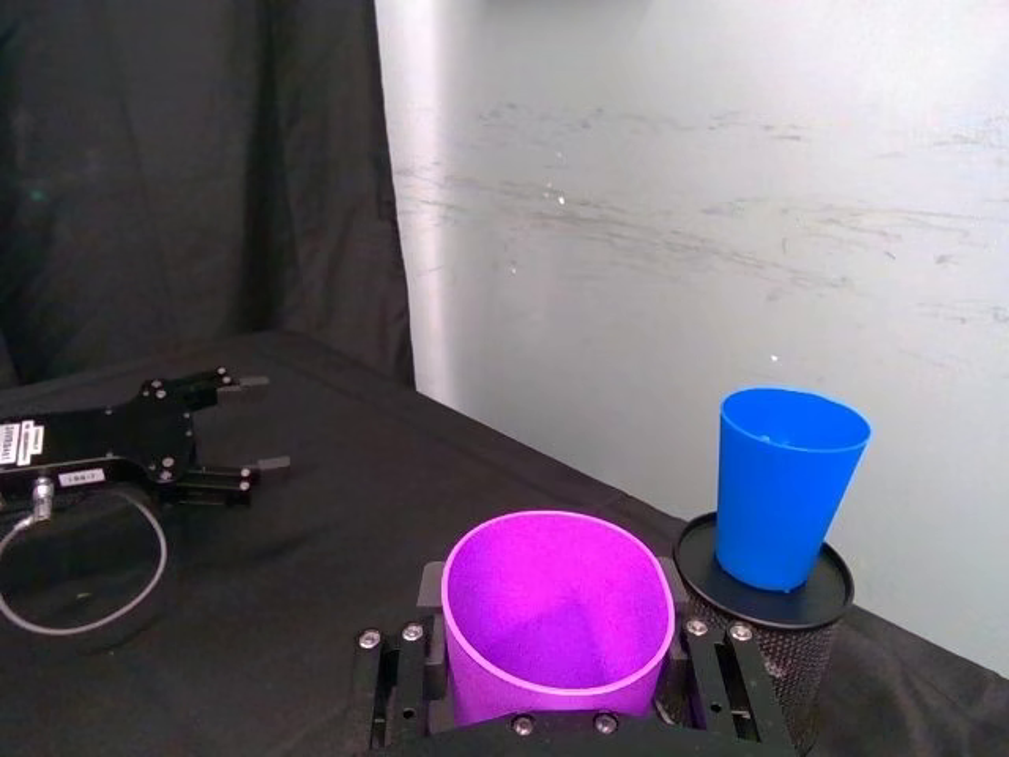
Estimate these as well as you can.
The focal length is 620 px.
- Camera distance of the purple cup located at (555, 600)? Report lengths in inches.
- 6.5 in
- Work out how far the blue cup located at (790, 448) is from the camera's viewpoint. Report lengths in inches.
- 10.0 in
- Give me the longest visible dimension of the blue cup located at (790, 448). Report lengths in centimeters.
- 9.6 cm
